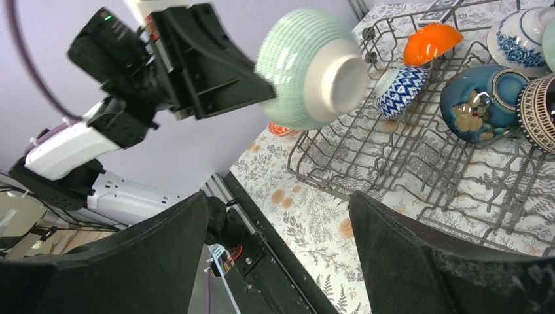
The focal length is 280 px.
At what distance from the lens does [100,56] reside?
0.961 feet

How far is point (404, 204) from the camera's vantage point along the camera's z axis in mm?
485

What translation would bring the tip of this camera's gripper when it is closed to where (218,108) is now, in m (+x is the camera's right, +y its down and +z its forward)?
(-0.058, -0.068, 0.121)

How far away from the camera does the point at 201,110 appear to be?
26.7 cm

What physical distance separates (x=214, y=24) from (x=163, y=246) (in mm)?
232

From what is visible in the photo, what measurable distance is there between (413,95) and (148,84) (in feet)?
1.428

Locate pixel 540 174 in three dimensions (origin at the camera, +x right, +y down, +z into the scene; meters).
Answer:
(0.360, 0.019, 0.386)

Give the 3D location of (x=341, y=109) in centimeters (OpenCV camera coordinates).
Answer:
(5.1, -4.2, 23.4)

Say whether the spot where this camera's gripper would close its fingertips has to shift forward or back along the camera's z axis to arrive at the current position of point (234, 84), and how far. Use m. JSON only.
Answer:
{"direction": "forward", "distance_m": 0.097}

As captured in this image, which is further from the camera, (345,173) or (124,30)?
(345,173)

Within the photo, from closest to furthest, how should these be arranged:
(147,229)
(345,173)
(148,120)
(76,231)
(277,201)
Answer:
1. (147,229)
2. (148,120)
3. (345,173)
4. (277,201)
5. (76,231)

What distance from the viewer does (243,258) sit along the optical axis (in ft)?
2.102

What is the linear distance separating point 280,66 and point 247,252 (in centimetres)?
51.4

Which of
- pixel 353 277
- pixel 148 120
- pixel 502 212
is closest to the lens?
pixel 148 120

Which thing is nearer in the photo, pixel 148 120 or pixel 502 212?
pixel 148 120

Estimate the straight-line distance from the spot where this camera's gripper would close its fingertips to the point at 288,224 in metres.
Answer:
0.486

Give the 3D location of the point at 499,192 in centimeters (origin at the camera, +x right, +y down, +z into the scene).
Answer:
(29.3, 4.3, 37.4)

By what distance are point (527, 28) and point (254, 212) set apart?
2.016 ft

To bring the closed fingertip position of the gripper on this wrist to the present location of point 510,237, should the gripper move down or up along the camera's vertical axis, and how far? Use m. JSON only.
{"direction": "down", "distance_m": 0.084}

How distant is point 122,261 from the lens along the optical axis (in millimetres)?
68

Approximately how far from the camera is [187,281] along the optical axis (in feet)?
0.372

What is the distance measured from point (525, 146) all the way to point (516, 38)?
0.165m

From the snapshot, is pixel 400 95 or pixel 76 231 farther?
pixel 76 231

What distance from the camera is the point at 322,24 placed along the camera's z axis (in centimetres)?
22.3

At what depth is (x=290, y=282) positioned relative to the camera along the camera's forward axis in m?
0.538

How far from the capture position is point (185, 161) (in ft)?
2.884

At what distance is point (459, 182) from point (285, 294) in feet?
1.181
